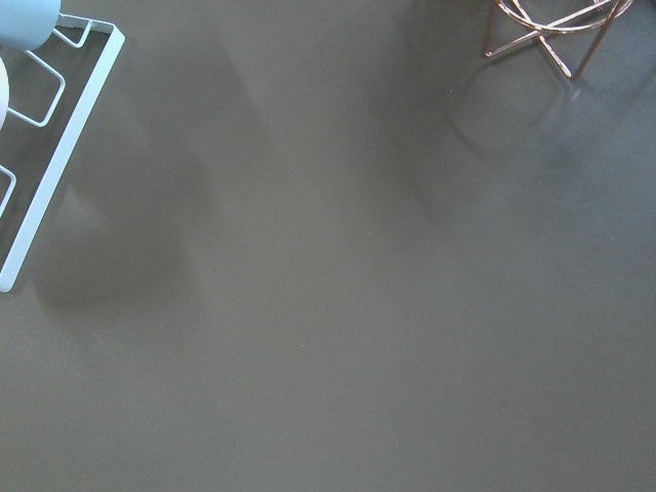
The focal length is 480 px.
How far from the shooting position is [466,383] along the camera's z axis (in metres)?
0.285

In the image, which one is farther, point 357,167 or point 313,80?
point 313,80

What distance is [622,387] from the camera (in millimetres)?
270

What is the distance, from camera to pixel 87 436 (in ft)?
1.041

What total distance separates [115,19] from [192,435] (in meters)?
0.342

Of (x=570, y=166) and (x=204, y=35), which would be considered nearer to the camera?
(x=570, y=166)

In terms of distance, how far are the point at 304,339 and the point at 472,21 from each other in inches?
10.05

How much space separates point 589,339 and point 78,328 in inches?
13.23

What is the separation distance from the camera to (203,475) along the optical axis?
298 millimetres

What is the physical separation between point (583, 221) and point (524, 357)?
0.303 ft

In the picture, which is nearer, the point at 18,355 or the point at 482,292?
the point at 482,292

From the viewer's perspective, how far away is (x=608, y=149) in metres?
0.304

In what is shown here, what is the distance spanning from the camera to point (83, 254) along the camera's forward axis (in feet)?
1.156

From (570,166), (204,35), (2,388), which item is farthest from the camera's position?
(204,35)

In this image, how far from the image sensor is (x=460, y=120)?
326 mm

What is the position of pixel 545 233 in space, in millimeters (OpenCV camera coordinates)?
(136, -10, 298)

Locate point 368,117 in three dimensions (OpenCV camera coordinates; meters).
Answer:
(0.028, -0.093, 0.339)

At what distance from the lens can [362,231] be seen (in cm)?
31.9

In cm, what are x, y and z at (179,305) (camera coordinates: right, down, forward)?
(-10.3, 3.9, 32.9)

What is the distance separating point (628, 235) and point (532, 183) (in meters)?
0.064

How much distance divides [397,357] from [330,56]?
0.733 feet

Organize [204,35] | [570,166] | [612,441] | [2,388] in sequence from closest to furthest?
[612,441]
[570,166]
[2,388]
[204,35]

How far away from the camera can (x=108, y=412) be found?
12.55 inches
